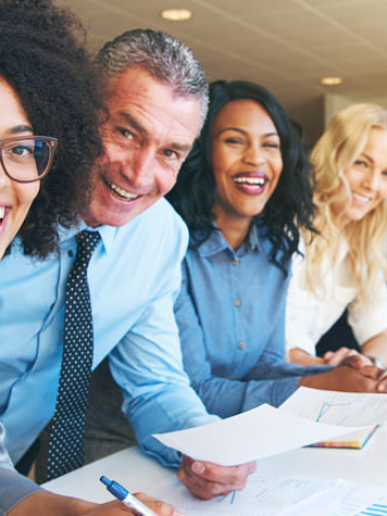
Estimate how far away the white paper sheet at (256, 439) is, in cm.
99.9
